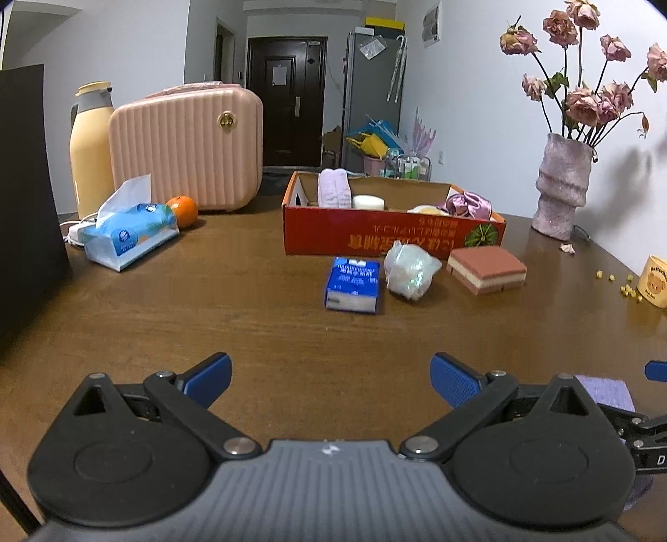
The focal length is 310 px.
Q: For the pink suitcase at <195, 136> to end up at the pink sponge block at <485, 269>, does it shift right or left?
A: right
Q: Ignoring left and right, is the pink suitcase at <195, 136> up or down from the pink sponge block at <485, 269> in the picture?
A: up
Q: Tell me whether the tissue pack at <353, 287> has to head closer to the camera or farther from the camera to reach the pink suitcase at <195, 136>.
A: farther
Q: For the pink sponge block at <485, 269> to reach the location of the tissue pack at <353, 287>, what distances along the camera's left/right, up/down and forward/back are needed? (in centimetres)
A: left by 16.7, then down by 1.9, then back by 3.9
